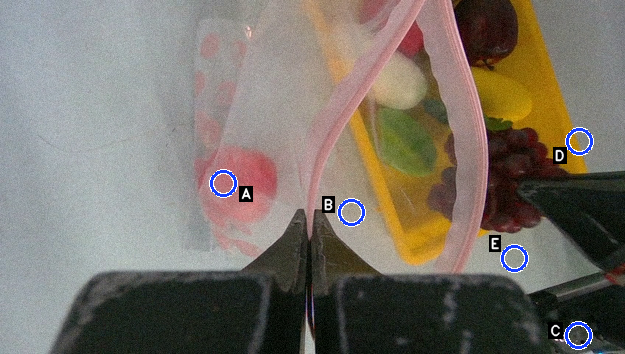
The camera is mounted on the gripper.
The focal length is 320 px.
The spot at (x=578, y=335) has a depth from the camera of 427 millimeters.
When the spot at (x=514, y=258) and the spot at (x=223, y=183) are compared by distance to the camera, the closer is the spot at (x=223, y=183).
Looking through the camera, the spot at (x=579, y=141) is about 436 millimeters away.
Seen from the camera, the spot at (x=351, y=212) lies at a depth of 389 millimeters.
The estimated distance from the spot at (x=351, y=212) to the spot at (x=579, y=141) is 340 millimeters.
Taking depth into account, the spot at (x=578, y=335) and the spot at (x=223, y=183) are 508 millimeters apart.
